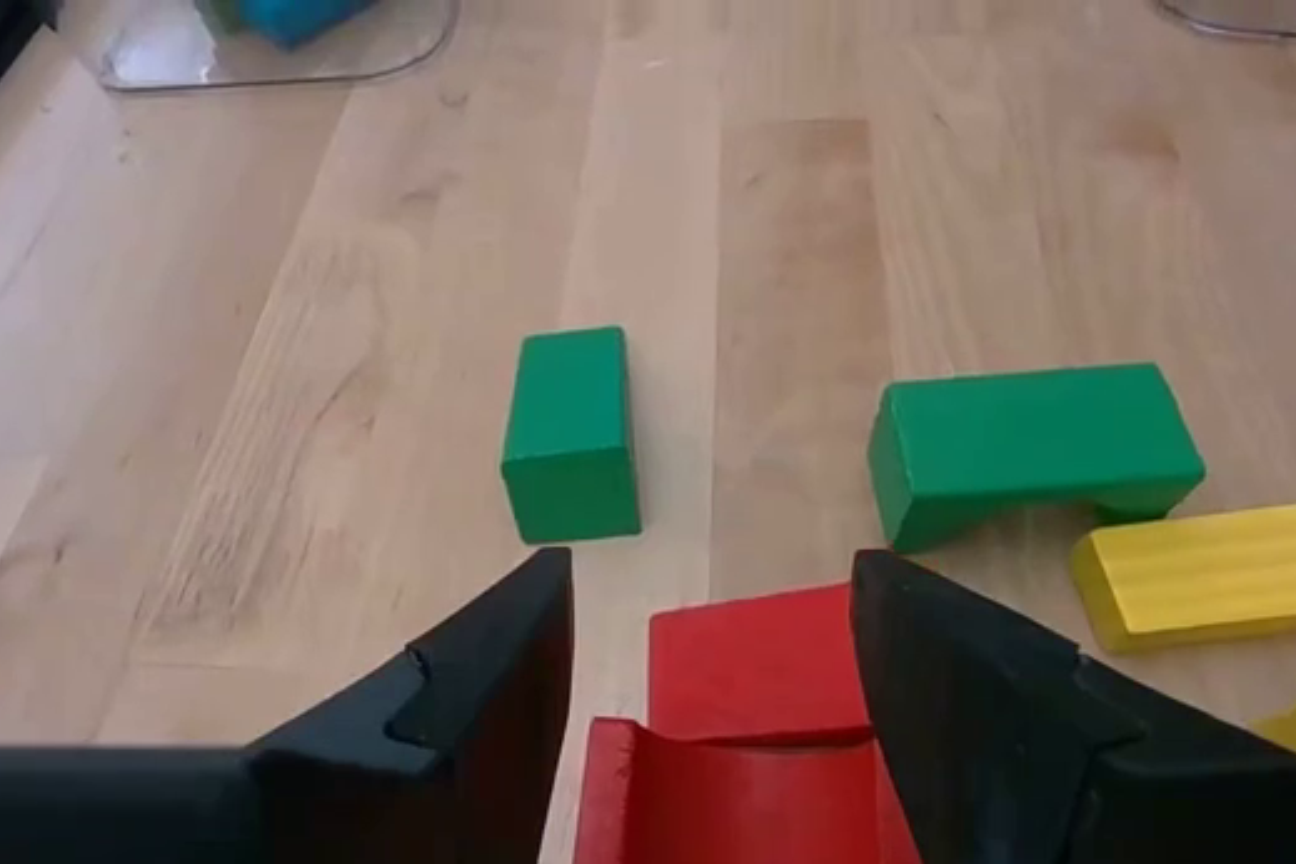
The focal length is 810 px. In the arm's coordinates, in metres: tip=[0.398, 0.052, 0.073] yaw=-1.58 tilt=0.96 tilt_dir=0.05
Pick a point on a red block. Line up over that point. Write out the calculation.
Red block: at (757, 747)
Spot straight below the gripper: (721, 736)
Gap right in the image ≈ 0.007 m
Gap up in the image ≈ -0.002 m
Image right, in the arm's axes = (cos(yaw), sin(yaw)) = (cos(-1.58), sin(-1.58)) = (-0.009, -1.000)
Image up, in the arm's axes = (-sin(yaw), cos(yaw)) = (1.000, -0.009)
Move = gap right × image right + gap up × image up = 0.007 × (-0.009, -1.000) + (-0.002) × (1.000, -0.009) = (-0.002, -0.007) m
Target = tip + move = (0.398, 0.052) + (-0.002, -0.007) = (0.396, 0.045) m
Length of the move = √((-0.002)² + (-0.007)²) = 0.007 m
Lined up before moving (within 0.02 m)? 0.007 < 0.02, so yes
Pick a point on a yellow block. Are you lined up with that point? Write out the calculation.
Yellow block: at (1259, 563)
Spot straight below the gripper: (721, 736)
Gap right in the image ≈ 0.114 m
Gap up in the image ≈ 0.030 m
Image right, in the arm's axes = (cos(yaw), sin(yaw)) = (cos(-1.58), sin(-1.58)) = (-0.009, -1.000)
Image up, in the arm's axes = (-sin(yaw), cos(yaw)) = (1.000, -0.009)
Move = gap right × image right + gap up × image up = 0.114 × (-0.009, -1.000) + 0.030 × (1.000, -0.009) = (0.029, -0.114) m
Target = tip + move = (0.398, 0.052) + (0.029, -0.114) = (0.427, -0.062) m
Length of the move = √(0.029² + (-0.114)²) = 0.118 m
Lined up (within 0.02 m)? 0.118 ≥ 0.02, so no
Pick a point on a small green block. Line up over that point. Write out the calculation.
Small green block: at (573, 433)
Spot straight below the gripper: (721, 736)
Gap right in the image ≈ -0.031 m
Gap up in the image ≈ 0.066 m
Image right, in the arm's axes = (cos(yaw), sin(yaw)) = (cos(-1.58), sin(-1.58)) = (-0.009, -1.000)
Image up, in the arm's axes = (-sin(yaw), cos(yaw)) = (1.000, -0.009)
Move = gap right × image right + gap up × image up = -0.031 × (-0.009, -1.000) + 0.066 × (1.000, -0.009) = (0.066, 0.030) m
Target = tip + move = (0.398, 0.052) + (0.066, 0.030) = (0.464, 0.082) m
Length of the move = √(0.066² + 0.030²) = 0.072 m
Lined up before moving (within 0.02 m)? 0.072 ≥ 0.02, so no
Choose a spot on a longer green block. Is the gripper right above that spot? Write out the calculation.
Longer green block: at (1035, 450)
Spot straight below the gripper: (721, 736)
Gap right in the image ≈ 0.069 m
Gap up in the image ≈ 0.051 m
Image right, in the arm's axes = (cos(yaw), sin(yaw)) = (cos(-1.58), sin(-1.58)) = (-0.009, -1.000)
Image up, in the arm's axes = (-sin(yaw), cos(yaw)) = (1.000, -0.009)
Move = gap right × image right + gap up × image up = 0.069 × (-0.009, -1.000) + 0.051 × (1.000, -0.009) = (0.050, -0.069) m
Target = tip + move = (0.398, 0.052) + (0.050, -0.069) = (0.448, -0.017) m
Length of the move = √(0.050² + (-0.069)²) = 0.085 m
Lined up (within 0.02 m)? 0.085 ≥ 0.02, so no
